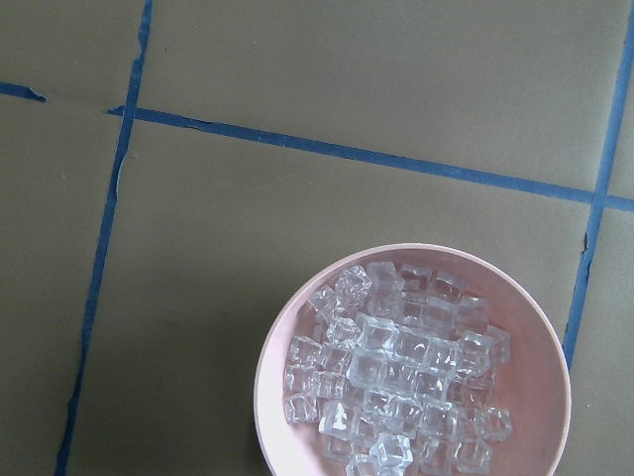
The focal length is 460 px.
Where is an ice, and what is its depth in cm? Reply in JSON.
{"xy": [472, 455], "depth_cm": 33.6}
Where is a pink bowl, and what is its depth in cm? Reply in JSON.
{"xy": [533, 384], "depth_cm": 32.0}
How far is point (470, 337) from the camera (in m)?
0.332
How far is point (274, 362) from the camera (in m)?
0.320
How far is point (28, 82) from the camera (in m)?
0.396
